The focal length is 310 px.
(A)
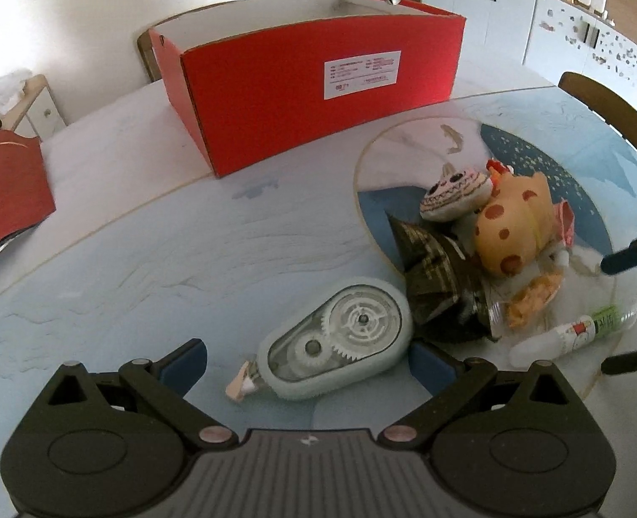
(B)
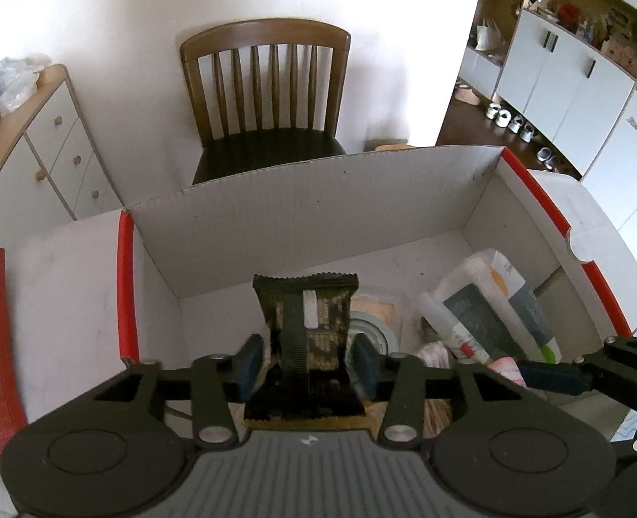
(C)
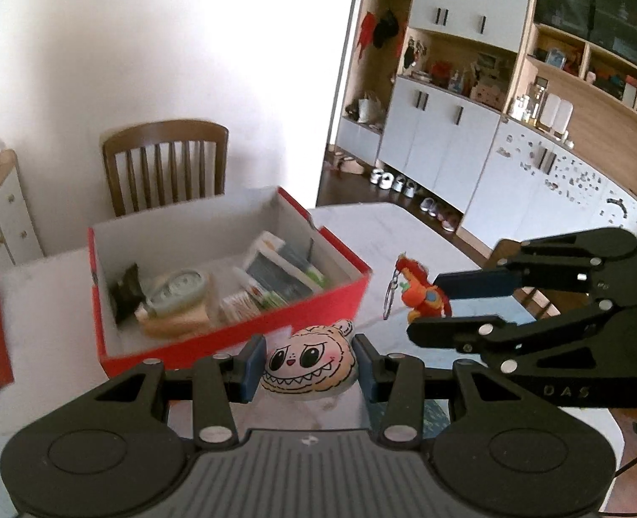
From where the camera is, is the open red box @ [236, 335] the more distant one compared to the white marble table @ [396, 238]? Nope.
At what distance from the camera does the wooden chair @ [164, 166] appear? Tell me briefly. Looks like 102.4 cm.
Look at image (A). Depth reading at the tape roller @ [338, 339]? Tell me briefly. 14.5 cm from the camera.
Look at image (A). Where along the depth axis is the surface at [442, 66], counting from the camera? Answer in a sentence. The camera is 26.4 cm from the surface at [442, 66].
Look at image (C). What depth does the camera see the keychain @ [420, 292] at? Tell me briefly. About 17.2 cm from the camera.
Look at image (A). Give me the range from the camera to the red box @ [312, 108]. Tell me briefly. Close to 23.3 cm.
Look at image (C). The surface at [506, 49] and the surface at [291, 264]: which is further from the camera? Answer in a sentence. The surface at [506, 49], it's more distant.
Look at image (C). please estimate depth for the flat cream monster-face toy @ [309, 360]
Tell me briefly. Around 12.9 cm.
